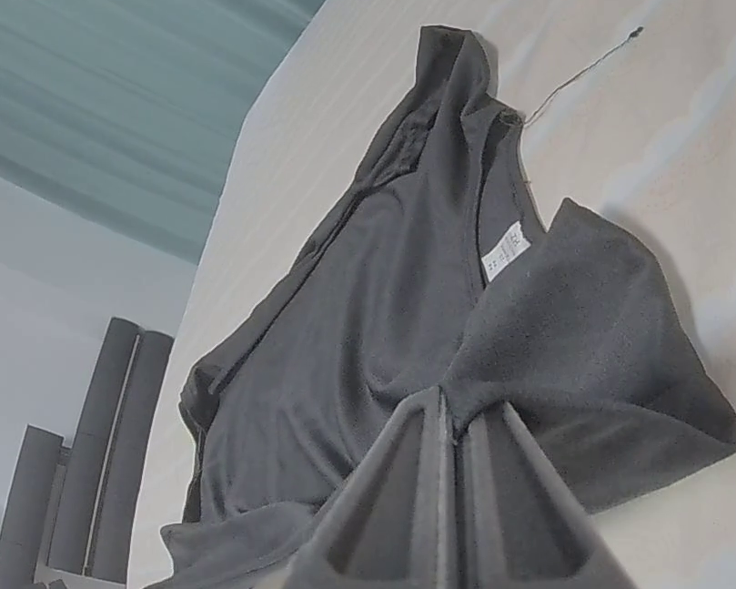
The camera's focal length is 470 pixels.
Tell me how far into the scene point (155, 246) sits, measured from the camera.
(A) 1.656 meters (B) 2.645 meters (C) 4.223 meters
B

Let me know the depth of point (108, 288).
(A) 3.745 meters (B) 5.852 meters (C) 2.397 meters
C

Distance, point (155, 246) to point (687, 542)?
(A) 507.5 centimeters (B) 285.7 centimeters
B

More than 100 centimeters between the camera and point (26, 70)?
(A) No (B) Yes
B

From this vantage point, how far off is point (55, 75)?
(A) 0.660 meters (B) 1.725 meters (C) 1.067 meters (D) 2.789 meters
B

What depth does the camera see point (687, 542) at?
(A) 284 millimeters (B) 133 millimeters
B

